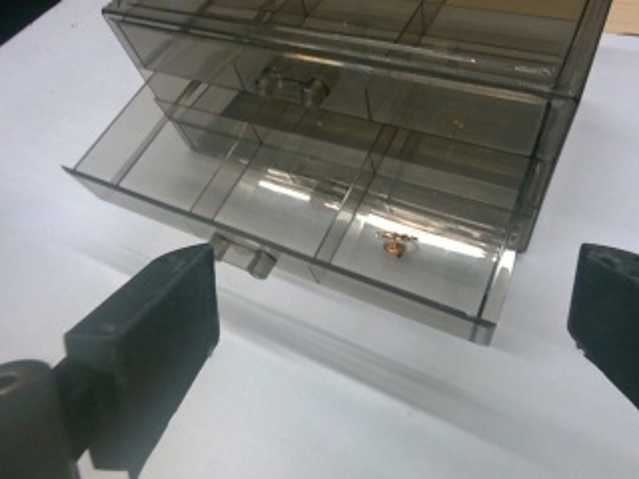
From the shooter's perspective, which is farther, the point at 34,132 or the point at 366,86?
the point at 34,132

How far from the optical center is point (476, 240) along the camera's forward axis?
229 millimetres

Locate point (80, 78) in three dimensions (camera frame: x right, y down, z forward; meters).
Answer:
(-0.211, -0.143, 0.401)

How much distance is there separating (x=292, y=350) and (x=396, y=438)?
0.215 ft

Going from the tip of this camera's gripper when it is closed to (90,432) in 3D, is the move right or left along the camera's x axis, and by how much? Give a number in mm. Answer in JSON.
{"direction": "left", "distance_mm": 49}

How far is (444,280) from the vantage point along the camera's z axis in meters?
0.222

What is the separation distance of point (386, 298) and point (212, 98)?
0.510ft

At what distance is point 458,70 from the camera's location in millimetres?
155

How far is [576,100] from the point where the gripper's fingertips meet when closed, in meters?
0.088

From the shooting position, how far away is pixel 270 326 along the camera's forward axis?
0.231m

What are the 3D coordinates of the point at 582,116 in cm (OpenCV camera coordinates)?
(16.5, -7.7, 25.9)

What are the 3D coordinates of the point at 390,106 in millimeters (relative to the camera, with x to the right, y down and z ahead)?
(31, -57, 183)

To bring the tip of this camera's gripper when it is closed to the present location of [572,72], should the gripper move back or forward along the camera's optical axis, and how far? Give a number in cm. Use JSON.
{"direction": "forward", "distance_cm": 3.0}

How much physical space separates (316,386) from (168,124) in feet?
0.608

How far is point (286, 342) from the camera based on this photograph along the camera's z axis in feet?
0.736

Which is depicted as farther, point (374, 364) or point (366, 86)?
point (374, 364)

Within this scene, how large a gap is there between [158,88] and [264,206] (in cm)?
9.1

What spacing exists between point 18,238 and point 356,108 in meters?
0.252

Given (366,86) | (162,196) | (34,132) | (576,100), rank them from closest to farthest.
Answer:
(576,100), (366,86), (162,196), (34,132)

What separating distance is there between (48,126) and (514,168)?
1.192 feet

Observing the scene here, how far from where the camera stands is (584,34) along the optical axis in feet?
0.491

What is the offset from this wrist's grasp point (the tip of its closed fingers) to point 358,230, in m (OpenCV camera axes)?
(0.005, -0.012, 0.139)

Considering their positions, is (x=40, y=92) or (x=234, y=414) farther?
(x=40, y=92)

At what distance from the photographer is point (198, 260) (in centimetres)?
8.5

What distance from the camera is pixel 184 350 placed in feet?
0.263

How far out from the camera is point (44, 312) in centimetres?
26.8

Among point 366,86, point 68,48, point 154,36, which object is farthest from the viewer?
point 68,48
